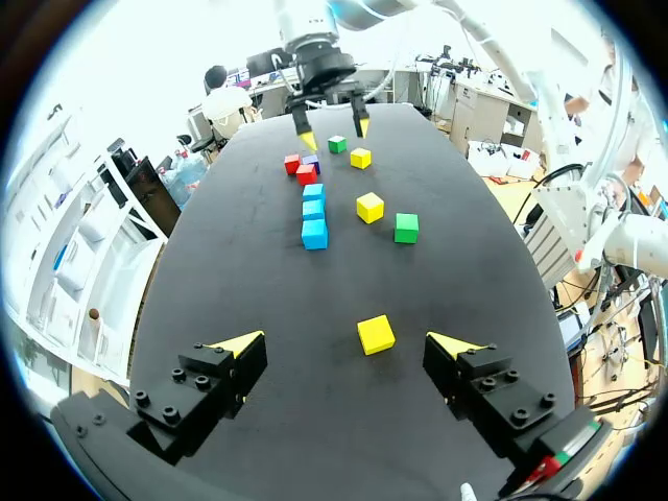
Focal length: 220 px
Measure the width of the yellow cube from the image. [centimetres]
3.2 cm

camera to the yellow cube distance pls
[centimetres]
20.4 cm

